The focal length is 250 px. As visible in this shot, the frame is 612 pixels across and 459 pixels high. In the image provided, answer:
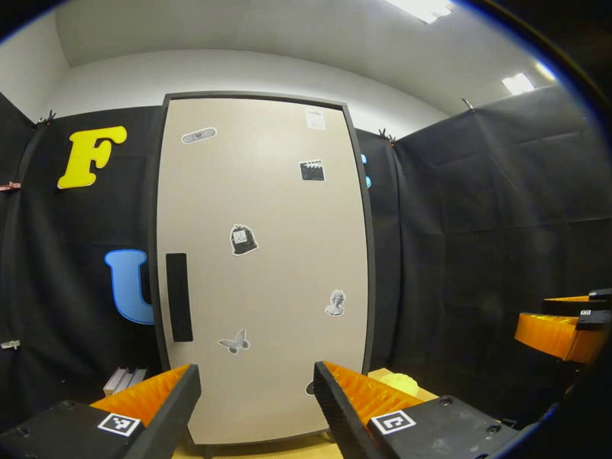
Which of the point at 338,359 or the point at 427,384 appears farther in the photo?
the point at 427,384

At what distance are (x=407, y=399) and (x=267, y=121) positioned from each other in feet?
1.60

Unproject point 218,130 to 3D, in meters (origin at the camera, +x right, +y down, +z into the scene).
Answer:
(-0.149, -0.210, 0.392)

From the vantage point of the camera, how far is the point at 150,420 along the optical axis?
5.6 centimetres

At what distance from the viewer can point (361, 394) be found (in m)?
0.10

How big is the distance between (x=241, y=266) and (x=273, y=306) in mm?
90

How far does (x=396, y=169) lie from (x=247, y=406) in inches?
53.47

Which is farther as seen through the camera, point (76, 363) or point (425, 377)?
point (425, 377)

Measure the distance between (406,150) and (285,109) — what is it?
1.02m

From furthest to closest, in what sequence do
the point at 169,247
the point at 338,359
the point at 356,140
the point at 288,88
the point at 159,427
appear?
the point at 288,88 → the point at 356,140 → the point at 338,359 → the point at 169,247 → the point at 159,427

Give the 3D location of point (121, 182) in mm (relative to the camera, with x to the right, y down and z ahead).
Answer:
(-658, -216, 693)

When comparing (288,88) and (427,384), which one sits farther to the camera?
(288,88)

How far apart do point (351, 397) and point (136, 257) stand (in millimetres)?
827

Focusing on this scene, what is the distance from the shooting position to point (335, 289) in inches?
16.03

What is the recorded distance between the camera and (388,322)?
1.13 metres

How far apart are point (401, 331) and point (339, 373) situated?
4.008ft

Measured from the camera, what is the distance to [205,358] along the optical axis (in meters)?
0.32

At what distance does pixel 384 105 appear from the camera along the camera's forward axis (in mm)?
1381

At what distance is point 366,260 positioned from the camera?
432 mm

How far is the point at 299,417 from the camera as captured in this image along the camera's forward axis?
1.166ft

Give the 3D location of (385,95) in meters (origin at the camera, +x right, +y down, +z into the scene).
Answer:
(0.608, -1.051, 1.412)

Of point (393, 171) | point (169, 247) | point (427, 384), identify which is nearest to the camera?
point (169, 247)

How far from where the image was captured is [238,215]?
0.38 metres
